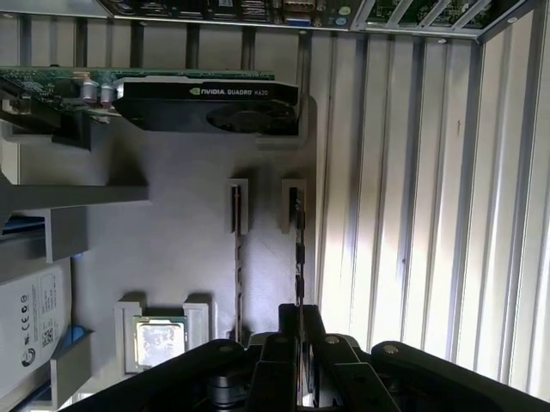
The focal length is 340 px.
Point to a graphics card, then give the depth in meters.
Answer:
[206,103], 0.161 meters

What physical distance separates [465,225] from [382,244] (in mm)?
60

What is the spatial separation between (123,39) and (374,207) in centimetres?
21.1

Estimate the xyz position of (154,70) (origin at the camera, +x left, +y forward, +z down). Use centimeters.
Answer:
(5.7, 15.8, -6.5)

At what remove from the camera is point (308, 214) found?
0.775 feet

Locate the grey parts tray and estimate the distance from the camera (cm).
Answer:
[172,257], 23.8 cm

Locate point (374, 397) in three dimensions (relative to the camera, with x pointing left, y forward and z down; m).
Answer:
(-0.023, 0.079, 0.044)

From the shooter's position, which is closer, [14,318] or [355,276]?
[14,318]

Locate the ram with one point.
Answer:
(297, 249)

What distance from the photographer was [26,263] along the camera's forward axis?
196 mm

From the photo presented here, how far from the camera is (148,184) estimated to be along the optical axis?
0.770 feet

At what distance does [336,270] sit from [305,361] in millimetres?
111

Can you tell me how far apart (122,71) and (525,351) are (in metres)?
0.32

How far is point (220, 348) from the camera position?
0.351ft

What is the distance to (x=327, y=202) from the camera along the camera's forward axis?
0.24m

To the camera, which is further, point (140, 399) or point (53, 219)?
point (53, 219)

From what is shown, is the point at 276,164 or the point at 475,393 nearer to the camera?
the point at 475,393

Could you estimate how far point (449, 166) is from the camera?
0.775ft

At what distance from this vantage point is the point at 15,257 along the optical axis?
190mm

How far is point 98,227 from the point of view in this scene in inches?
9.31
